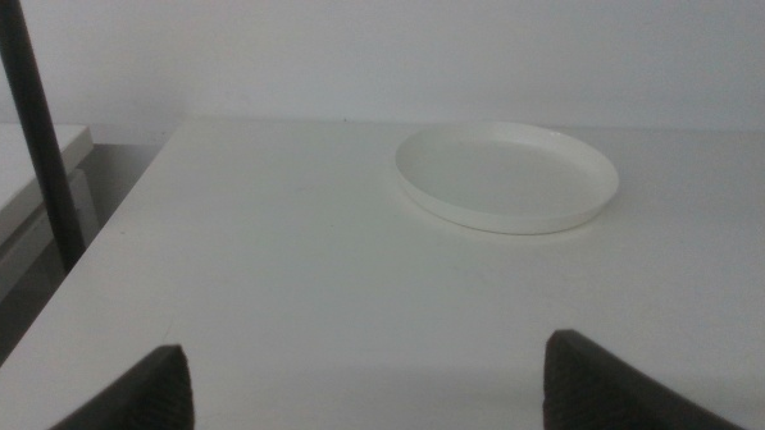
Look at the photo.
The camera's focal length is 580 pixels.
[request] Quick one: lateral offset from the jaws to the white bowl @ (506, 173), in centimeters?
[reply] 13.3 cm right
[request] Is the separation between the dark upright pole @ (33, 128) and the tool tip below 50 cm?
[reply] yes
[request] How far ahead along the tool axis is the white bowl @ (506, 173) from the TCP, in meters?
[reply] 0.401 m
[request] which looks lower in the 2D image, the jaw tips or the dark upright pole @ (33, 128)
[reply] the jaw tips
